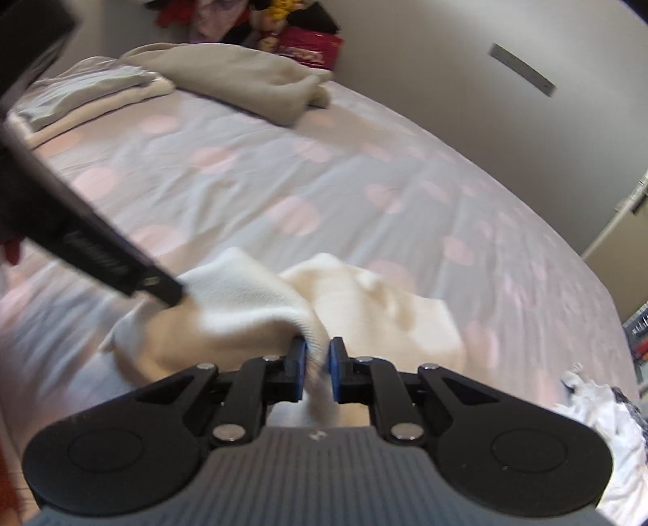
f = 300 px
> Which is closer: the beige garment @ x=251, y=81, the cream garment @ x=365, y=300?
cream garment
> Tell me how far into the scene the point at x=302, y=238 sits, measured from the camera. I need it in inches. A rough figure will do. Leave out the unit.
14
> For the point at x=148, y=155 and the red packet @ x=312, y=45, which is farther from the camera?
red packet @ x=312, y=45
